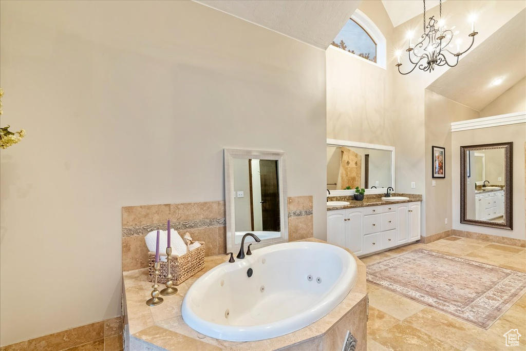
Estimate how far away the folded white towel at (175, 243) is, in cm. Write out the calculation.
Edge pixels: (145, 245), (186, 245)
True size: about 27.6 cm
Apparent size = 186 - 145 = 41 px
Focal length: about 230 px
Distance = focal length * true size / apparent size = 230 * 27.6 / 41 = 154.8 cm
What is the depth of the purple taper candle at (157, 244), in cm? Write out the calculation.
Edge pixels: (158, 230), (157, 262)
True size: about 18.2 cm
Apparent size = sqrt((158 - 157)^2 + (262 - 230)^2) = 32 px
Distance = focal length * true size / apparent size = 230 * 18.2 / 32 = 130.8 cm
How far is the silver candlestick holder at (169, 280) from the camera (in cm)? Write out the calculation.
Edge pixels: (170, 247), (164, 295)
True size: about 29.5 cm
Apparent size = sqrt((170 - 164)^2 + (295 - 247)^2) = 48 px
Distance = focal length * true size / apparent size = 230 * 29.5 / 48 = 141.4 cm
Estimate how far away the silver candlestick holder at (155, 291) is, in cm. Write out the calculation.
Edge pixels: (159, 261), (149, 306)
True size: about 25.4 cm
Apparent size = sqrt((159 - 149)^2 + (306 - 261)^2) = 46 px
Distance = focal length * true size / apparent size = 230 * 25.4 / 46 = 127.0 cm
